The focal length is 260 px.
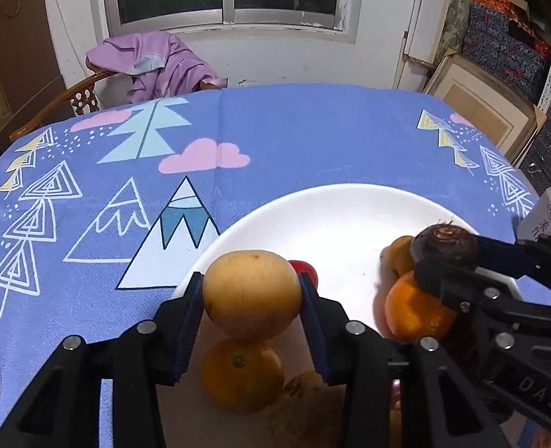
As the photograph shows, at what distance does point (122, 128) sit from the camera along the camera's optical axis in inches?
10.12

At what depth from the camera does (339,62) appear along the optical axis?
1.033m

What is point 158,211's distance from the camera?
19.2cm

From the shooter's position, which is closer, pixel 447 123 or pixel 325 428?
pixel 325 428

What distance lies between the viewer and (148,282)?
0.155m

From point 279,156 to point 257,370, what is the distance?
0.198m

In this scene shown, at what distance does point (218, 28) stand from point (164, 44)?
38.8cm

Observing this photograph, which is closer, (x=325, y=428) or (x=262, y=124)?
(x=325, y=428)

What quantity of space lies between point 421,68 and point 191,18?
1205mm

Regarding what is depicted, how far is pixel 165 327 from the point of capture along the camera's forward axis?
7.8 cm

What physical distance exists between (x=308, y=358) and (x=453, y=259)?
0.094 metres

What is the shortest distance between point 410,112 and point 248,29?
35.35 inches

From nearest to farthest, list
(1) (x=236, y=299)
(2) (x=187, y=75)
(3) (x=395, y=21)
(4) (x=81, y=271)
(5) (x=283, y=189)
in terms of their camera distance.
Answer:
(1) (x=236, y=299)
(4) (x=81, y=271)
(5) (x=283, y=189)
(2) (x=187, y=75)
(3) (x=395, y=21)

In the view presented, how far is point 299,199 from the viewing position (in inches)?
6.50

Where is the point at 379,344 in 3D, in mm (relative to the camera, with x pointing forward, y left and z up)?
(70, -33, -38)

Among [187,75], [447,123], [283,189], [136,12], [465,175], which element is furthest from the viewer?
[136,12]

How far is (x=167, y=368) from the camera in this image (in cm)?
6.2

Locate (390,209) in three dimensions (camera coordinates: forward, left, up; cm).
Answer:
(17.9, -8.6, 1.0)

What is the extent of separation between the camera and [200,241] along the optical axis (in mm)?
179

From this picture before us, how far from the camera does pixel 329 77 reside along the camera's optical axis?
1.093 m

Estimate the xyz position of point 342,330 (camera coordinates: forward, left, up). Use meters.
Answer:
(0.079, -0.023, -0.035)

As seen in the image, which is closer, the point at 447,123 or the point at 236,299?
the point at 236,299

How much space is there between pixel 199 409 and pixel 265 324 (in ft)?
0.197
